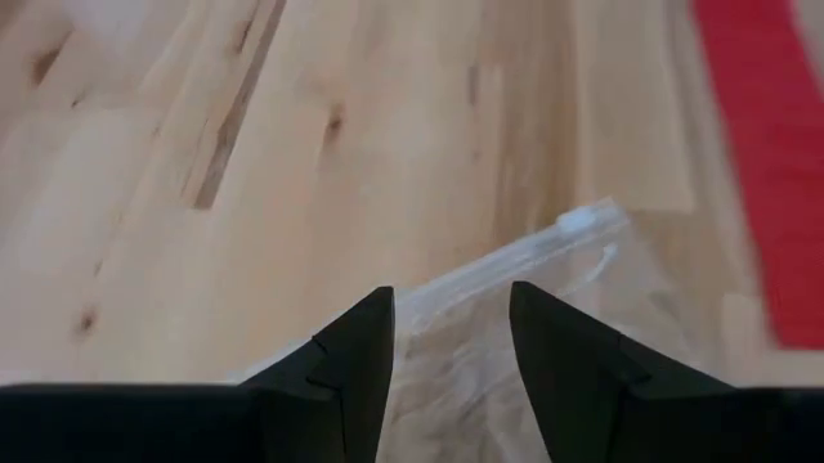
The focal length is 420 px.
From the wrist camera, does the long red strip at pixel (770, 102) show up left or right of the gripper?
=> Right.
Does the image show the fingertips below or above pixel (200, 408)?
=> Above.
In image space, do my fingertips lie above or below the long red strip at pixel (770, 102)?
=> Below.
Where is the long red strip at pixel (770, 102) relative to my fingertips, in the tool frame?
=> 166 mm to the right; 48 mm up; 119 mm forward.
